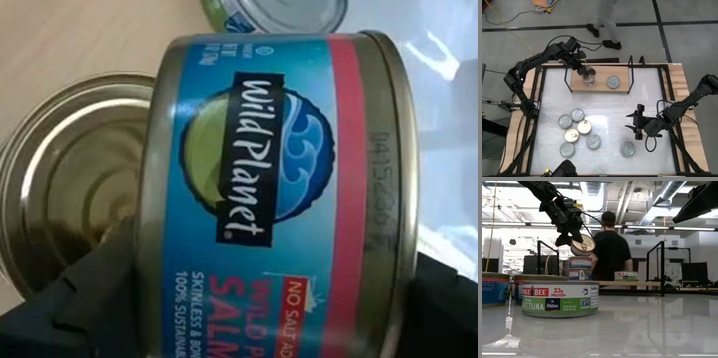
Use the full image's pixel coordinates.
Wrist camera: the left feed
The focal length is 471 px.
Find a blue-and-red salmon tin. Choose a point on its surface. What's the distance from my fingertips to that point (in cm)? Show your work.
Where the fingertips would meet: pixel (240, 242), depth ≈ 11.0 cm
Blue-and-red salmon tin: pixel (272, 207), depth ≈ 7.3 cm
Forward = object depth − fingertip depth = 7.3 − 11.0 = -3.7 cm
Right of the fingertips ≈ 0.2 cm
Down from the fingertips ≈ -1.2 cm
Straight-line distance = √(forward² + right² + down²) = √((-3.7)² + 0.2² + (-1.2)²) = 3.9 cm
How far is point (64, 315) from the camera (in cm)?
6.2
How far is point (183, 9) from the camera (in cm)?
25.7
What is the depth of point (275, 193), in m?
0.07
